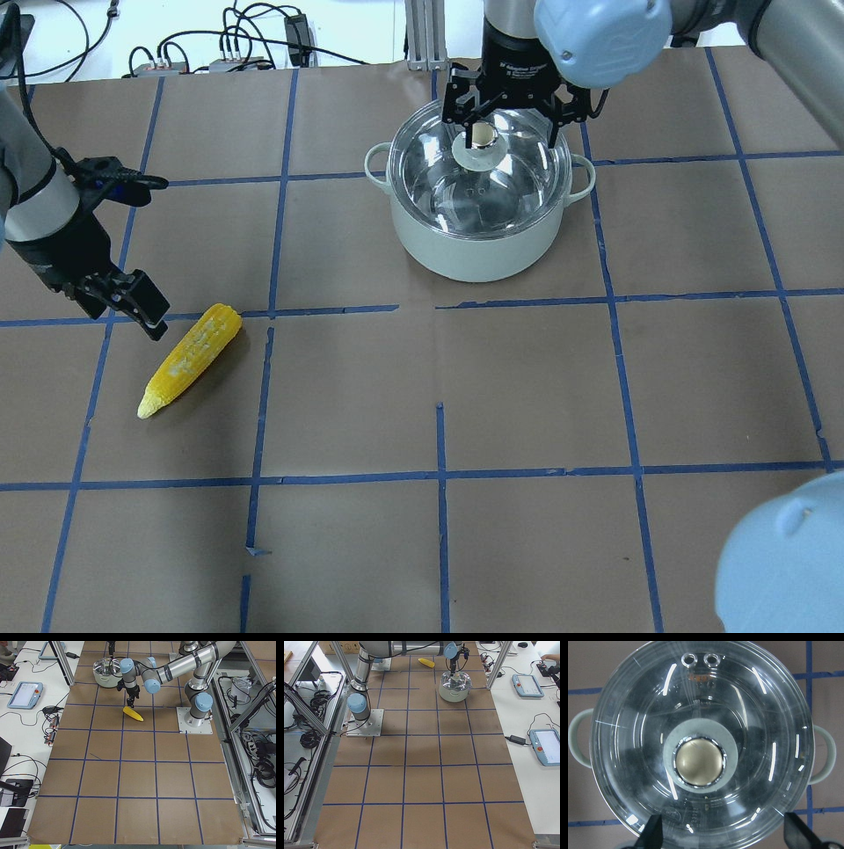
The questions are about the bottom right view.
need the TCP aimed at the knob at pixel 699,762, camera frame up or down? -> up
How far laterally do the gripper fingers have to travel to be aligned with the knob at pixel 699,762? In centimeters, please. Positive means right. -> -1.7
